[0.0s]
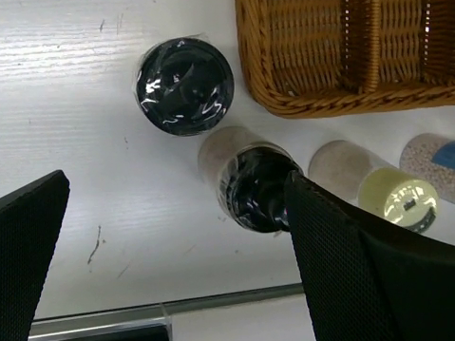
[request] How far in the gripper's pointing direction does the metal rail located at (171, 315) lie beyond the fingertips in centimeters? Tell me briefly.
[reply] Roughly 1.4 cm.
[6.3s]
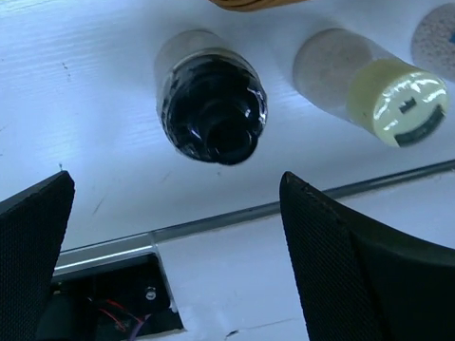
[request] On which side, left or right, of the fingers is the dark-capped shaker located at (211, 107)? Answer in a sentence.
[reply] The answer is right.
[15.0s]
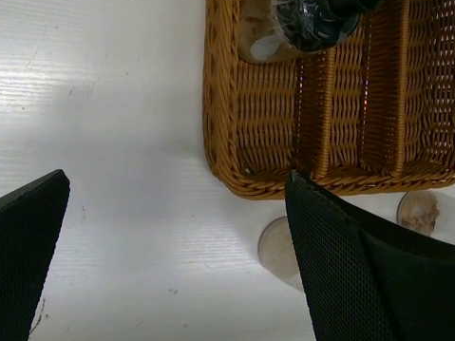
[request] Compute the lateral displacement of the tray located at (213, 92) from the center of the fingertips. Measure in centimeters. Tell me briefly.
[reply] For the tray located at (213, 92): 2.6 cm right.
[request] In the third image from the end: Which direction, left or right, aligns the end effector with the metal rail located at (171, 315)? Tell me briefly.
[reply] Left.
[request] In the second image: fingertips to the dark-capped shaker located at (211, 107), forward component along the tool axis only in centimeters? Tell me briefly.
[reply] Around 4.3 cm forward.
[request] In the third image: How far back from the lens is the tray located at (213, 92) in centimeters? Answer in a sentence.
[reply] I'd estimate 32.4 cm.
